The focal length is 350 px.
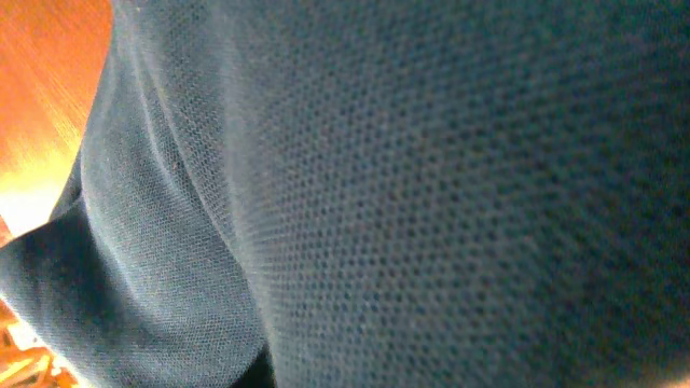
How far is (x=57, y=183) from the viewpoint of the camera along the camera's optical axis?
25.3 centimetres

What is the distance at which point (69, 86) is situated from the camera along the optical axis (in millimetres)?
221

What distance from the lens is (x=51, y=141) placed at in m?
0.247

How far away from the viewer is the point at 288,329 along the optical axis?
7.0 cm

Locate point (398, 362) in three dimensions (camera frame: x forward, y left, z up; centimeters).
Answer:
(5.9, -0.9, -2.8)

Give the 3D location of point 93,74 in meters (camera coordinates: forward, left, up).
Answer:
(0.201, 0.147, 0.070)

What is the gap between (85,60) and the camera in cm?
20.5

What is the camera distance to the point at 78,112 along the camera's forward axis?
0.716 ft

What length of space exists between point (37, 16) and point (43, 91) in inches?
1.87

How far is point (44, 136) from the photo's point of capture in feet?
0.826

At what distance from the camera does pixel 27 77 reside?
253 millimetres

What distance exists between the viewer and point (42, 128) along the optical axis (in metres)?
0.252

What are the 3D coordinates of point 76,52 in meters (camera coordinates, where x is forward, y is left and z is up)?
(0.210, 0.164, 0.087)
